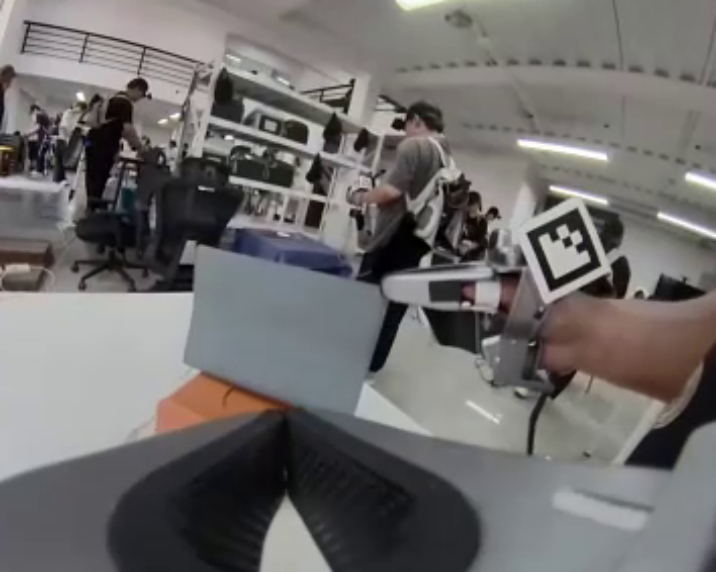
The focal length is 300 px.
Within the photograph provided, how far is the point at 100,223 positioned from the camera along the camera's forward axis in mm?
1650

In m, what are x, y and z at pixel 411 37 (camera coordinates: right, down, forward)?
(0.703, -2.547, 2.691)

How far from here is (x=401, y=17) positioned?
7.694 ft

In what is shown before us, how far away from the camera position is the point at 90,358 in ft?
1.13

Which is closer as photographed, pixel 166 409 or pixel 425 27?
pixel 166 409

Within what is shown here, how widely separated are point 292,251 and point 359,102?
2.71 metres

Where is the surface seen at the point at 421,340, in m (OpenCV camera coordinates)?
(0.613, 0.519, 2.987)

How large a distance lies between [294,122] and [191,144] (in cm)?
98.7

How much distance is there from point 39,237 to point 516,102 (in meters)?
5.47

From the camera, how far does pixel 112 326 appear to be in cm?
43.5

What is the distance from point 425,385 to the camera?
2.21 metres

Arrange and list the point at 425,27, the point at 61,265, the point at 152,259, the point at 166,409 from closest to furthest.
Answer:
the point at 166,409 < the point at 152,259 < the point at 61,265 < the point at 425,27

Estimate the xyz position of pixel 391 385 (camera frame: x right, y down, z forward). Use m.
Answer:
(0.237, 0.665, 2.072)

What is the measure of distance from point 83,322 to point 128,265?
2.21 meters

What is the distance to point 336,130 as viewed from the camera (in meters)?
2.74

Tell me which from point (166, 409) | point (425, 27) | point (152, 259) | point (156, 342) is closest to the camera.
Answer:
point (166, 409)

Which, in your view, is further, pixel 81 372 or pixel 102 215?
pixel 102 215

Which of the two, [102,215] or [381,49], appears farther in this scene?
[381,49]

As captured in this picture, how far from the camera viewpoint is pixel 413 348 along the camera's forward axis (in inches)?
108.87

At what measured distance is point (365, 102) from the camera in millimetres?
3543

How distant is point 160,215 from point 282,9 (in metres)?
2.41

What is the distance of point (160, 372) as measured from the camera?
0.39 meters

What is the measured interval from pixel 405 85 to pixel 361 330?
14.034 feet
